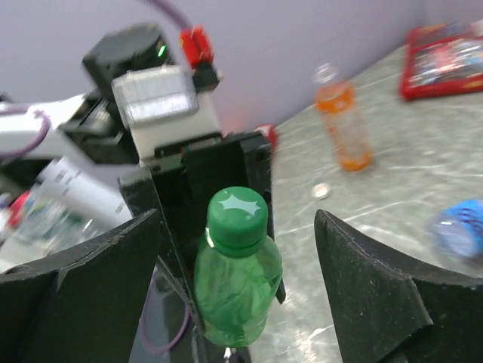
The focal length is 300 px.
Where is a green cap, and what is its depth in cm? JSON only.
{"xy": [237, 208], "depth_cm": 14.6}
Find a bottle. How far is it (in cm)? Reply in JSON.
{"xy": [238, 260], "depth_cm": 16.2}
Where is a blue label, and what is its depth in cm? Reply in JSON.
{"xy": [469, 212], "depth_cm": 37.2}
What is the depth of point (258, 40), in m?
0.686
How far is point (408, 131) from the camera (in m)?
0.578
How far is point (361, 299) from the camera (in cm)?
8.6
